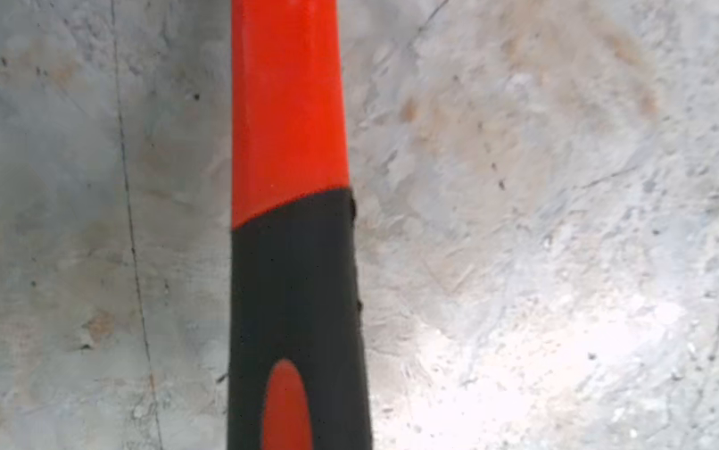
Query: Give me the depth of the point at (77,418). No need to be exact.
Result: Around 15 centimetres.
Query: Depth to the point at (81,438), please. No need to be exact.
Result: It's 15 centimetres away.
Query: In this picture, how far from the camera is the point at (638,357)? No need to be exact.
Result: The depth is 16 centimetres.
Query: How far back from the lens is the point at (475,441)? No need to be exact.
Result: The camera is 16 centimetres from the point at (475,441).
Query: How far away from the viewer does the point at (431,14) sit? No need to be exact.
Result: Roughly 14 centimetres from the viewpoint.
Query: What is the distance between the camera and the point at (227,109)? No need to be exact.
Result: Around 14 centimetres.
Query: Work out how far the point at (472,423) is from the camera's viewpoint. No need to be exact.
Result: 16 centimetres, roughly.
